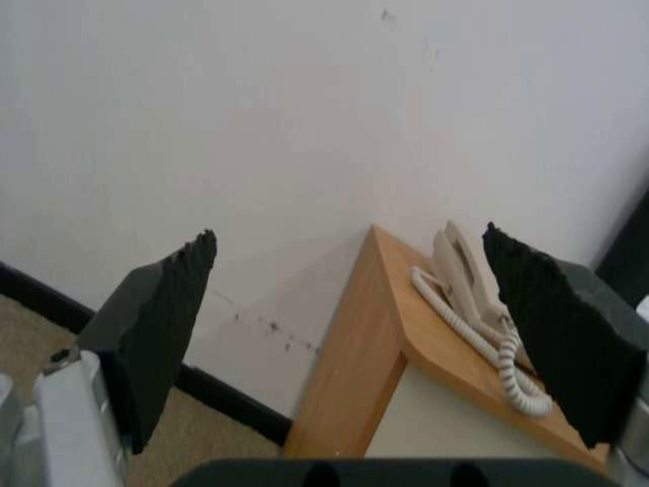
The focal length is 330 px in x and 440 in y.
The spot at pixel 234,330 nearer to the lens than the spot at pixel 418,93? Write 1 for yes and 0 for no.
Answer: 0
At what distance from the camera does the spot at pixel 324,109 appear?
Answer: 0.603m
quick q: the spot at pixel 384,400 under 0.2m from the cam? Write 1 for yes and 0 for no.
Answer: 0
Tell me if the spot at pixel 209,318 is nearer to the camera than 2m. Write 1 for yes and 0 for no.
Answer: 1
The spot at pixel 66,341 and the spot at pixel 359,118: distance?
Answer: 0.688m
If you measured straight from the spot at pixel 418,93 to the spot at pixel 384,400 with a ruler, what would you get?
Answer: 0.419m
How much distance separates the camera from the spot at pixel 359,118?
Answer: 0.607m
